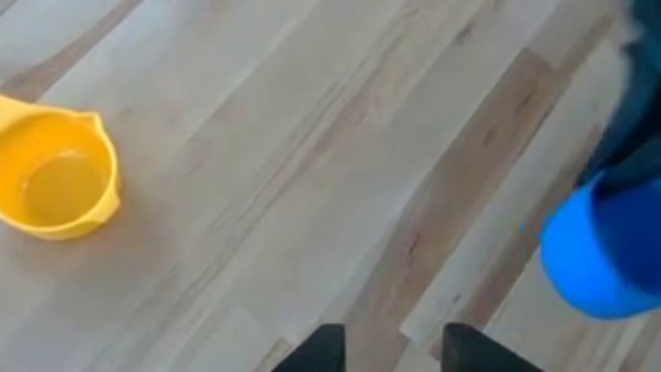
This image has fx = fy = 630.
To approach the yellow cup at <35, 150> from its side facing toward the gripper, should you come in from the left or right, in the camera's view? Right.
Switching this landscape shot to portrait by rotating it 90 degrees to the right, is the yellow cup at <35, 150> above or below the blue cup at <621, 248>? Above.
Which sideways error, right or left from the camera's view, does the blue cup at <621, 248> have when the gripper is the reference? Right.
